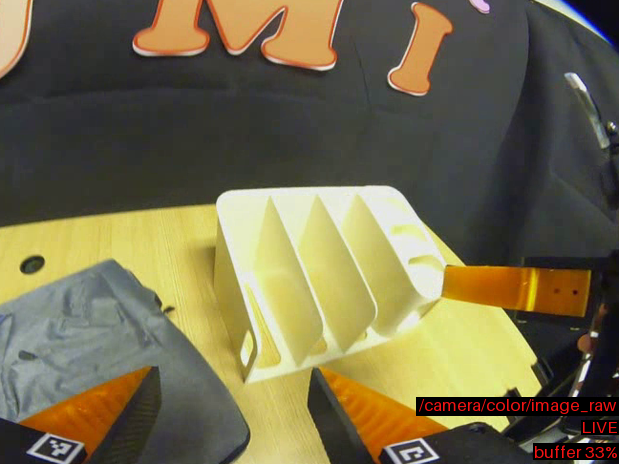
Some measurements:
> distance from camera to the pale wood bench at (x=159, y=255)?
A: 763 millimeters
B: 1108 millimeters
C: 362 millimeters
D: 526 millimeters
D
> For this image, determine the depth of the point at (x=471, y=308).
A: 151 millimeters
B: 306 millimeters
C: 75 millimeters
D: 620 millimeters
D
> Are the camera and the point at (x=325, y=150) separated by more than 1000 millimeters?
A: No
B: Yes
A
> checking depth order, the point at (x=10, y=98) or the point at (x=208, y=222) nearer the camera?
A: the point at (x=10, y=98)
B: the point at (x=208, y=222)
A
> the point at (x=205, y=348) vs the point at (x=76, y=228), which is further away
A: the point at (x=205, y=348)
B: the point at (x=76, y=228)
B
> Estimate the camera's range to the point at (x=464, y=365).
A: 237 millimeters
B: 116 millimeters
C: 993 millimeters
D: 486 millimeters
D
